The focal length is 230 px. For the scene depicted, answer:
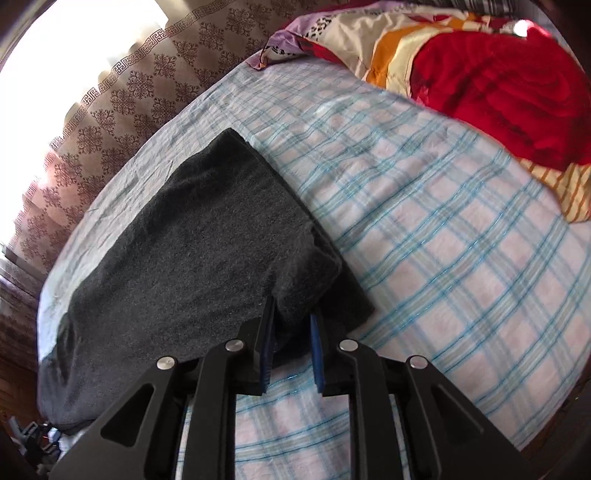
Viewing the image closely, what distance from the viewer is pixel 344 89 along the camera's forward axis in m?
0.239

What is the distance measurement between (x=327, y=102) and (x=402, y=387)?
285mm

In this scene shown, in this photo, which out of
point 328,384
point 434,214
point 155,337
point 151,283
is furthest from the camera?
point 151,283

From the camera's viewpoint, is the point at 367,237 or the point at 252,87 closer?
the point at 367,237

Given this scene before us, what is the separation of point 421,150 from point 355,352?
0.162 meters

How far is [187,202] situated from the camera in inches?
9.08

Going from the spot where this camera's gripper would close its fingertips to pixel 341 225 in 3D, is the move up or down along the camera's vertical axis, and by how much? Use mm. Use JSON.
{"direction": "up", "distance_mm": 50}

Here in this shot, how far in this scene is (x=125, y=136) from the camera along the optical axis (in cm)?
60.8

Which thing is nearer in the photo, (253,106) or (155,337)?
(155,337)

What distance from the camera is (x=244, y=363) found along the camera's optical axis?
0.072m

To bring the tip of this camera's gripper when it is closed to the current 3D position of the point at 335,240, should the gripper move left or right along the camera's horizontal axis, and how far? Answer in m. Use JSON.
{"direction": "right", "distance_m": 0.028}

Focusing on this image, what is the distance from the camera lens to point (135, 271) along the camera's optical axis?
237 millimetres

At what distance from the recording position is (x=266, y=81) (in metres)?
0.359

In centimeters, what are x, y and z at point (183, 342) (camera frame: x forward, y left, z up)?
(16.8, 9.5, -8.4)

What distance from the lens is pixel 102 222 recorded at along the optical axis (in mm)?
433

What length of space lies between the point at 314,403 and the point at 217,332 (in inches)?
3.60

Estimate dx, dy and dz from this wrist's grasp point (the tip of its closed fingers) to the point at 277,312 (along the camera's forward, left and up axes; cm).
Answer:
(-1.8, 0.9, 0.2)

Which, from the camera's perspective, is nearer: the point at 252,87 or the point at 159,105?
the point at 252,87

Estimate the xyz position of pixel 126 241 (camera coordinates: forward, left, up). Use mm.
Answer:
(244, 222, 5)

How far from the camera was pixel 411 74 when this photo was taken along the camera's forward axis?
0.158m

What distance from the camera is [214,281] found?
0.585 ft

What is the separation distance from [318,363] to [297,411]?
60 millimetres

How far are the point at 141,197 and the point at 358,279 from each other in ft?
1.393

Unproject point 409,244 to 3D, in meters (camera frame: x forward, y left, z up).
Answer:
(0.127, -0.071, 0.000)

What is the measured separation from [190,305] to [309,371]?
120 millimetres

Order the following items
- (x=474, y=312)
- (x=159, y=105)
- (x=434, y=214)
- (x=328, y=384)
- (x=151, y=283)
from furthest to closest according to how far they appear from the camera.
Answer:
(x=159, y=105), (x=151, y=283), (x=434, y=214), (x=474, y=312), (x=328, y=384)

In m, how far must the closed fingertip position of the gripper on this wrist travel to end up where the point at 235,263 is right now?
0.069
